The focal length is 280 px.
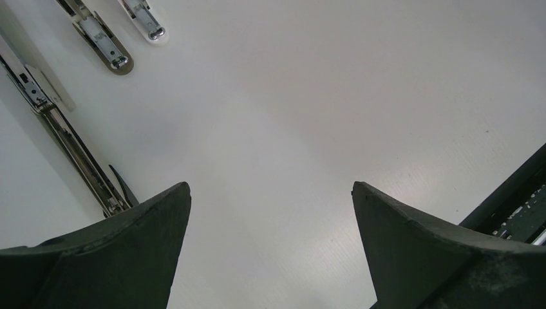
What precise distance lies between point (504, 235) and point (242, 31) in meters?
0.44

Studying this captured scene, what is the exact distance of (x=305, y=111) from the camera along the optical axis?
0.34m

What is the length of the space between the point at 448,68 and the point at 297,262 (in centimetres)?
32.8

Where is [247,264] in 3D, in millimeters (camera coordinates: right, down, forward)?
(-32, 122, 315)

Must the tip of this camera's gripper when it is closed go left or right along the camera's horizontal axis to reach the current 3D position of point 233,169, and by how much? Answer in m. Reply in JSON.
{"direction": "left", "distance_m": 0.046}

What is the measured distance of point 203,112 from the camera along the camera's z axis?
320mm

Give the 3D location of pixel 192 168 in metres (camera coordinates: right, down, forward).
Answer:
(-0.094, 0.013, 0.314)

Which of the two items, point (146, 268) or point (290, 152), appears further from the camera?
point (290, 152)

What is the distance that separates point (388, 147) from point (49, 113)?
380mm

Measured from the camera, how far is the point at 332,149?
0.34 m

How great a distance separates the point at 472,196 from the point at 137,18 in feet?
1.54

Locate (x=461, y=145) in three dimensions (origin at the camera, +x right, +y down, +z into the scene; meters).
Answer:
(0.251, -0.016, 0.372)

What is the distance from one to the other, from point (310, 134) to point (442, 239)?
27.0cm

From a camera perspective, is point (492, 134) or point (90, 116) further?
point (492, 134)

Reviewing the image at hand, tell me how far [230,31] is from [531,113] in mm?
435

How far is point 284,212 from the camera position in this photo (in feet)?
1.07

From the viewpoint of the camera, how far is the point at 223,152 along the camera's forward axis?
1.053 ft

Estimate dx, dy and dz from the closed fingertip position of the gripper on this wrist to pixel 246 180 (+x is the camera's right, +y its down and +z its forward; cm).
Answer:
(-3.2, 1.0, 17.3)

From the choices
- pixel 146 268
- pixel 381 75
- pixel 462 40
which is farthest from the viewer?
pixel 462 40

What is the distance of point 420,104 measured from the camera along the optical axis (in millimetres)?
367

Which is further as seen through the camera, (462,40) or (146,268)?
(462,40)

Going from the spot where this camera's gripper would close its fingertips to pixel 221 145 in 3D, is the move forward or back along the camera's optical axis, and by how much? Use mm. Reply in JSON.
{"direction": "forward", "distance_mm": 172}

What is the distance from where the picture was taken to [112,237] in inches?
3.10

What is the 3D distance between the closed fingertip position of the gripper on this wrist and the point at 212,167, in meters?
0.18

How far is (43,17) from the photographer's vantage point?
0.984ft

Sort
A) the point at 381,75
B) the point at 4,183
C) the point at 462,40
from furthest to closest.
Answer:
the point at 462,40 → the point at 381,75 → the point at 4,183

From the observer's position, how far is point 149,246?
0.10 meters
